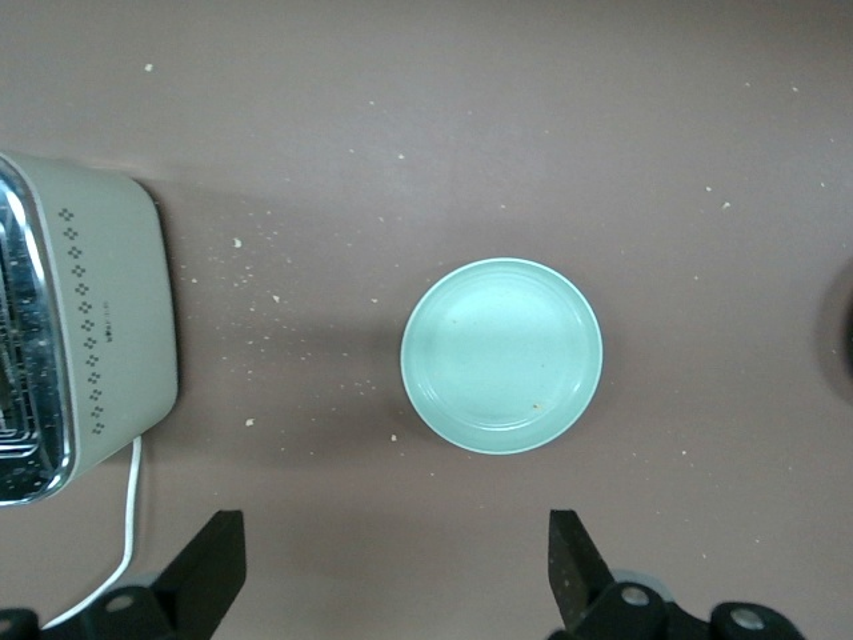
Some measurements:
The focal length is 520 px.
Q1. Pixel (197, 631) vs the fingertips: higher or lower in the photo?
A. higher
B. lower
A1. B. lower

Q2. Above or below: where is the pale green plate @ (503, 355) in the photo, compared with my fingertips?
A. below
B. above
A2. B. above

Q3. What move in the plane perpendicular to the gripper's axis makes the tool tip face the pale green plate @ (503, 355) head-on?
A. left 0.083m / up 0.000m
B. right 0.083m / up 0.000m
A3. B. right 0.083m / up 0.000m

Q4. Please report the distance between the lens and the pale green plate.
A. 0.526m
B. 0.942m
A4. A. 0.526m

